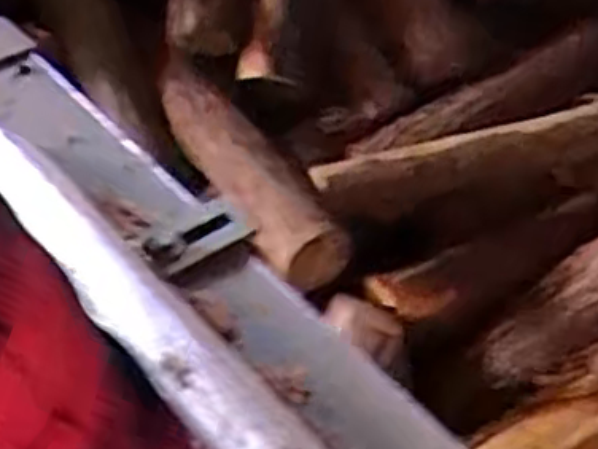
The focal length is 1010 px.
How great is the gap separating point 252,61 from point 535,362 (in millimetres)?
555

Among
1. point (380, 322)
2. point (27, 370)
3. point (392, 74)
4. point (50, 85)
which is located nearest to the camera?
point (27, 370)

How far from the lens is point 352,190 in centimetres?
125.5

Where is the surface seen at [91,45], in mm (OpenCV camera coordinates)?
(-302, -260, 1443)

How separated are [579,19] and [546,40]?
62 millimetres

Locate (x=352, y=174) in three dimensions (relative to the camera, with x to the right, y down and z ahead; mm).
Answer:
(64, -61, 1220)

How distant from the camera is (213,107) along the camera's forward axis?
1.337 metres

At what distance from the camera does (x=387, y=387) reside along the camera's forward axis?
623mm

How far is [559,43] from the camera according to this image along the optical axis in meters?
1.586

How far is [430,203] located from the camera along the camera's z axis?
1268 millimetres

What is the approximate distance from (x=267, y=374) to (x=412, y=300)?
70.5cm

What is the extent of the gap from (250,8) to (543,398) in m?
0.658

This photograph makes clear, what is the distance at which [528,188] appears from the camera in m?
1.291

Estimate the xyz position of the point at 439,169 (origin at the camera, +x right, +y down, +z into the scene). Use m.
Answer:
(0.174, -0.069, 1.256)

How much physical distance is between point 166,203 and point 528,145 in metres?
0.657

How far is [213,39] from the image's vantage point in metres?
1.452

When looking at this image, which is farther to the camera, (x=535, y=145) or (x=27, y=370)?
(x=535, y=145)

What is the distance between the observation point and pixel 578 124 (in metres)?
1.351

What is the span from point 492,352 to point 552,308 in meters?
0.093

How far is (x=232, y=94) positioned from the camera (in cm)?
147.8

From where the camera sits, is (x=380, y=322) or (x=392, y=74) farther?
(x=392, y=74)

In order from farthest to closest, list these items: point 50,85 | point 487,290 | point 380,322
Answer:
1. point 487,290
2. point 380,322
3. point 50,85
